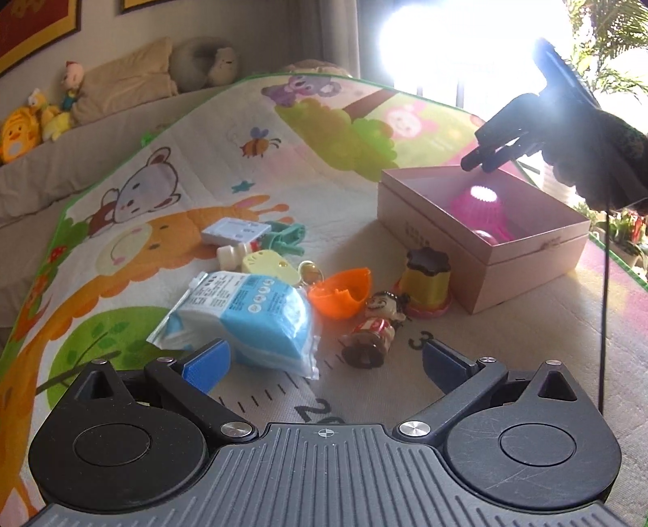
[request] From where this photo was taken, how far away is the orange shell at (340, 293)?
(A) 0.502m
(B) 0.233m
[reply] B
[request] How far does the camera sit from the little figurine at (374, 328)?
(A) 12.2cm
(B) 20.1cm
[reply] B
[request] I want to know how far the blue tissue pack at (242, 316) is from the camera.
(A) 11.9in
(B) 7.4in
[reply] B
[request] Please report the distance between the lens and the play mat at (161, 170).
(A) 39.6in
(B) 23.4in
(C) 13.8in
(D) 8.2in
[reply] B
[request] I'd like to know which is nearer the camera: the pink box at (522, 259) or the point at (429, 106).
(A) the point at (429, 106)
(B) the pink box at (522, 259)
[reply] B
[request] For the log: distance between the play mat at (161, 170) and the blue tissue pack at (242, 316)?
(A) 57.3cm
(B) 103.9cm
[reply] A
